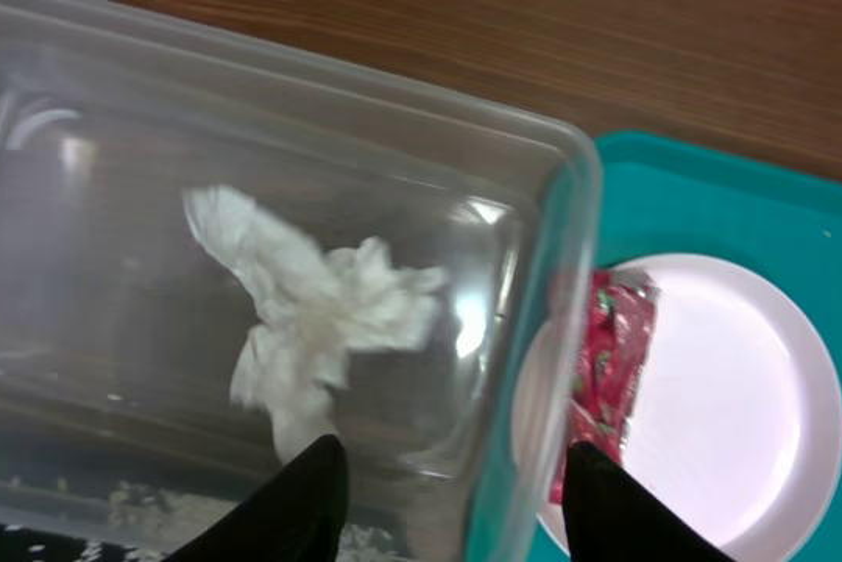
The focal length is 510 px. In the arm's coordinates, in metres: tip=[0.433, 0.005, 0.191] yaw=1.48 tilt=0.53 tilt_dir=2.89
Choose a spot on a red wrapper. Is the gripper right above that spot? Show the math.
Red wrapper: at (621, 295)
Going straight down, the gripper lands at: (424, 366)
Offset right in the image: about 0.101 m
Offset up in the image: about 0.040 m
Image right, in the arm's axes = (cos(yaw), sin(yaw)) = (cos(1.48), sin(1.48)) = (0.091, 0.996)
Image up, in the arm's axes = (-sin(yaw), cos(yaw)) = (-0.996, 0.091)
Move = offset right * image right + offset up * image up = 0.101 * (0.091, 0.996) + 0.040 * (-0.996, 0.091) = (-0.031, 0.104) m
New position = tip + move = (0.433, 0.005) + (-0.031, 0.104) = (0.402, 0.109) m
Length of the move = sqrt((-0.031)^2 + 0.104^2) = 0.109 m
Lined up (within 0.02 m)? 0.109 >= 0.02, so no
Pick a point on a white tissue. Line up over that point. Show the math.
White tissue: at (340, 303)
Going straight down, the gripper lands at: (424, 366)
Offset right in the image: about -0.044 m
Offset up in the image: about 0.034 m
Image right, in the arm's axes = (cos(yaw), sin(yaw)) = (cos(1.48), sin(1.48)) = (0.091, 0.996)
Image up, in the arm's axes = (-sin(yaw), cos(yaw)) = (-0.996, 0.091)
Move = offset right * image right + offset up * image up = -0.044 * (0.091, 0.996) + 0.034 * (-0.996, 0.091) = (-0.038, -0.041) m
New position = tip + move = (0.433, 0.005) + (-0.038, -0.041) = (0.395, -0.036) m
Length of the move = sqrt((-0.038)^2 + (-0.041)^2) = 0.056 m
Lined up before moving (within 0.02 m)? 0.056 >= 0.02, so no
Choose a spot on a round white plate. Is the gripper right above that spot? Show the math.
Round white plate: at (735, 444)
Going straight down, the gripper lands at: (424, 366)
Offset right in the image: about 0.184 m
Offset up in the image: about -0.045 m
Image right, in the arm's axes = (cos(yaw), sin(yaw)) = (cos(1.48), sin(1.48)) = (0.091, 0.996)
Image up, in the arm's axes = (-sin(yaw), cos(yaw)) = (-0.996, 0.091)
Move = offset right * image right + offset up * image up = 0.184 * (0.091, 0.996) + (-0.045) * (-0.996, 0.091) = (0.062, 0.179) m
New position = tip + move = (0.433, 0.005) + (0.062, 0.179) = (0.495, 0.184) m
Length of the move = sqrt(0.062^2 + 0.179^2) = 0.189 m
Lined up (within 0.02 m)? 0.189 >= 0.02, so no
